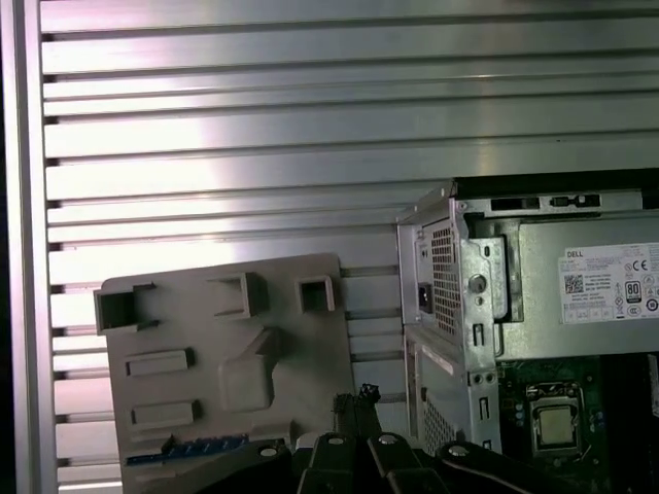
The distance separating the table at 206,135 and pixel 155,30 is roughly 0.112 meters.
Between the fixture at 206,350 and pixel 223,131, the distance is 0.203 meters.
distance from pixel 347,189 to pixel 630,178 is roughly 0.220 meters
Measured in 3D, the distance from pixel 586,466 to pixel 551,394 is 0.074 meters.
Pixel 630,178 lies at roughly 0.218 meters from the camera.
